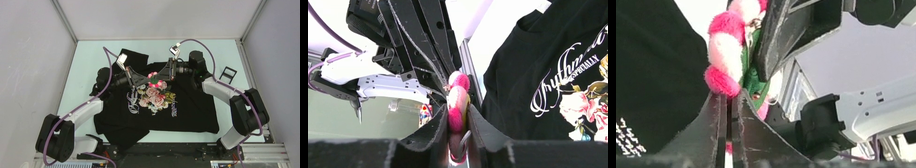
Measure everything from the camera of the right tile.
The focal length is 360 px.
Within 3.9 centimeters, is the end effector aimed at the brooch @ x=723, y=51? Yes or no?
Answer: Yes.
